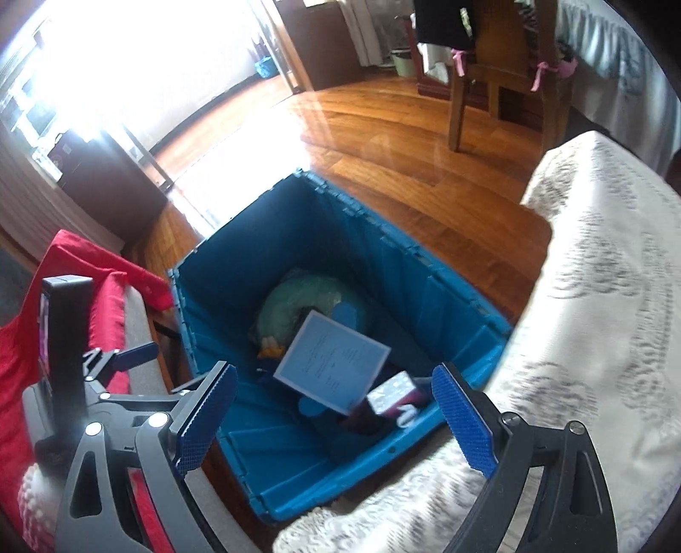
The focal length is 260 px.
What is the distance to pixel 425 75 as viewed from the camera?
104.2 centimetres

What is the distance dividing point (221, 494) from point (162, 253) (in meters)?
1.239

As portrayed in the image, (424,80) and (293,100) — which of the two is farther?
(293,100)

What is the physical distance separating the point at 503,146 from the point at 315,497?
125.6 centimetres

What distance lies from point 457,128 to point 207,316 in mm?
1045

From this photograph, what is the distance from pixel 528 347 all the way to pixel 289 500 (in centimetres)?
37.1

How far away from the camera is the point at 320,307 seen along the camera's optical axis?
2.009 ft

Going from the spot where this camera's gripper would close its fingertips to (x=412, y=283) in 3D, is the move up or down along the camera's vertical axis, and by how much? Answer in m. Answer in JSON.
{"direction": "up", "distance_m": 0.048}

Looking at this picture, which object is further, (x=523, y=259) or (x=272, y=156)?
(x=272, y=156)

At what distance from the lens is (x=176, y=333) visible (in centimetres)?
83.6

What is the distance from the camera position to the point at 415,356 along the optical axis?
1.832ft

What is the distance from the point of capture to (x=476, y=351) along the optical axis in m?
0.343

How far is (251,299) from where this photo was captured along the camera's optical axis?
2.309ft

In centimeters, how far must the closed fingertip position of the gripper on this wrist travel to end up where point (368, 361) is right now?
41.5

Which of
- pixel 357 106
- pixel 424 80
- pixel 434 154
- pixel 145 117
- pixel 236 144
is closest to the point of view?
pixel 434 154

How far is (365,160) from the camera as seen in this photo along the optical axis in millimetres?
985

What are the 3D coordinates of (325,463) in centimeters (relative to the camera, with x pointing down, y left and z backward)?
(35.8, 2.1, -46.2)

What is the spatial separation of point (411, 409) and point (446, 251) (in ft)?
1.479

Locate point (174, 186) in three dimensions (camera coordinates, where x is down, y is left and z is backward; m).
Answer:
(-0.797, 1.226, -1.612)

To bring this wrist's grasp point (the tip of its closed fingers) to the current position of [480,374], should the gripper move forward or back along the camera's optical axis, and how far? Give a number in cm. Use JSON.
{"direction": "forward", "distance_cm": 14.0}

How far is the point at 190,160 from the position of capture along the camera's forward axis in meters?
1.770

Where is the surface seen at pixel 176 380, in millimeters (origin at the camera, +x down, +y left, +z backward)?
(310, 546, -749)

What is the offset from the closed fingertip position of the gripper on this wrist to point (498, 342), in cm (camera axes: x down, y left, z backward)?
(2.7, -20.1, -14.7)

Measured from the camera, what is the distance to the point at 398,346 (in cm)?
58.0

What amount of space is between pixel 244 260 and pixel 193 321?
22.0 centimetres

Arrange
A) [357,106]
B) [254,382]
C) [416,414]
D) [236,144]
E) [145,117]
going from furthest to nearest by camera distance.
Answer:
1. [145,117]
2. [236,144]
3. [357,106]
4. [254,382]
5. [416,414]

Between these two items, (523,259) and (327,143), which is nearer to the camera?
(523,259)
